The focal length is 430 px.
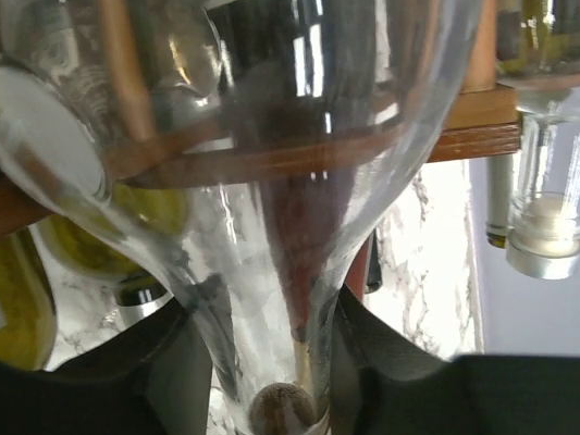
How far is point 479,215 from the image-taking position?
54.0 cm

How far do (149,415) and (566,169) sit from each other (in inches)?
7.56

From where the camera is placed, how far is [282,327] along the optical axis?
105 millimetres

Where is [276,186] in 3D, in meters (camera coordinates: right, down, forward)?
(-0.003, -0.006, 0.085)

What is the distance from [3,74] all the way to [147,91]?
0.026 meters

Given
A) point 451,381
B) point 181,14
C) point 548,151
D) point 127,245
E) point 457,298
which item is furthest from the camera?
point 457,298

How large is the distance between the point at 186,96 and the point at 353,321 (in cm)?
6.0

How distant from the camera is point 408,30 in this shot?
0.268ft

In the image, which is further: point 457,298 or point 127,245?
point 457,298

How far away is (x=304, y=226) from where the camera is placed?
9.1 centimetres

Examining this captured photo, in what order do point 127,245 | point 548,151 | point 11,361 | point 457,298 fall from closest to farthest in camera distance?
point 127,245 < point 11,361 < point 548,151 < point 457,298

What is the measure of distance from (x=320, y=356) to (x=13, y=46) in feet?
0.321

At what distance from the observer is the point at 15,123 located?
78 millimetres

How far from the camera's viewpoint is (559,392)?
0.104 feet

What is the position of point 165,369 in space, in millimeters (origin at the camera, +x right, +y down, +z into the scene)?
(-23, 28, 78)

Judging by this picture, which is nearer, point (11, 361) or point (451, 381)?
point (451, 381)

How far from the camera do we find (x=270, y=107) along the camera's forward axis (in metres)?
0.078

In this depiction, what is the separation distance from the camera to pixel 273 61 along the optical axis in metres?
0.074

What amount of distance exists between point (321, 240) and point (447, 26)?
0.051 m

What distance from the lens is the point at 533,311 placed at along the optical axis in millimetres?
534

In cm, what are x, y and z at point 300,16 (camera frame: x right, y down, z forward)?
(0.2, -3.3, 7.2)

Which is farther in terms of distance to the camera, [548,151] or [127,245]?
[548,151]

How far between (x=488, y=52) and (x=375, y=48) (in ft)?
0.167
